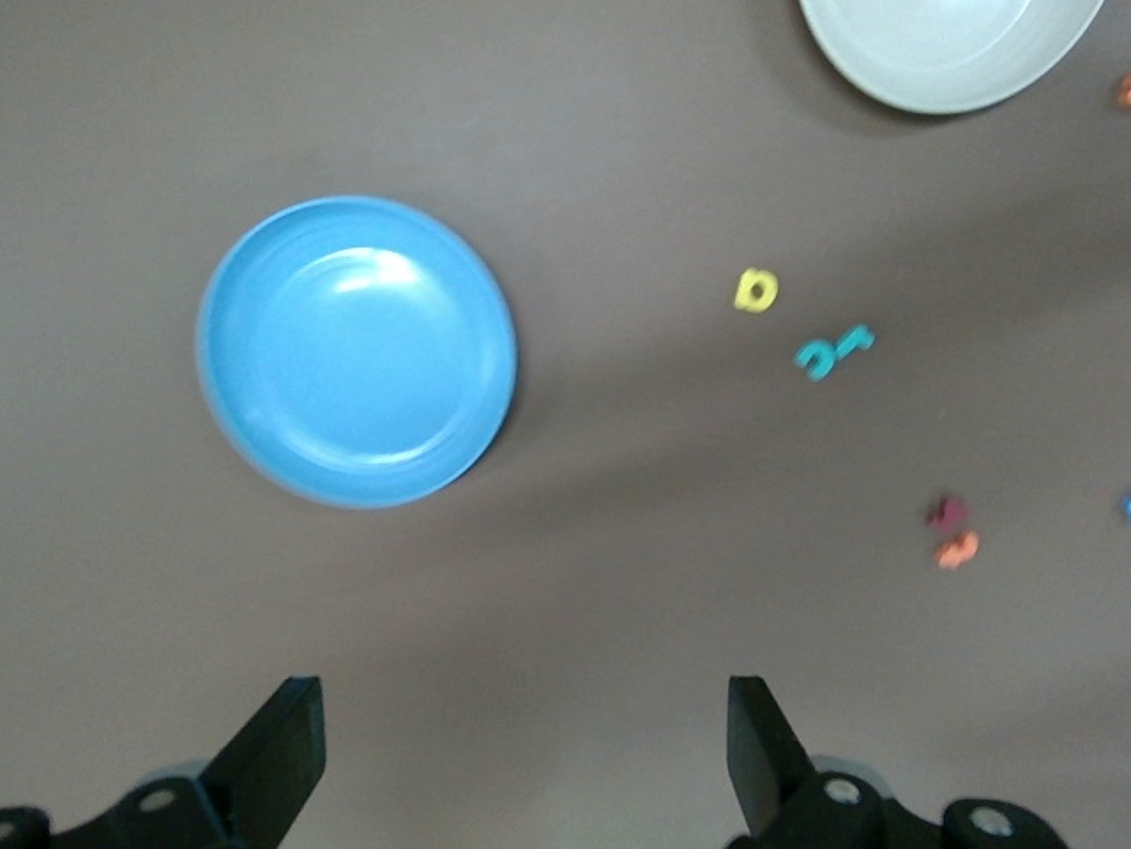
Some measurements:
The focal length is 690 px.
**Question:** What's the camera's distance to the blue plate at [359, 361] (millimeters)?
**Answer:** 455 millimeters

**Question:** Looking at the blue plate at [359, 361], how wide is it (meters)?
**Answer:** 0.199 meters

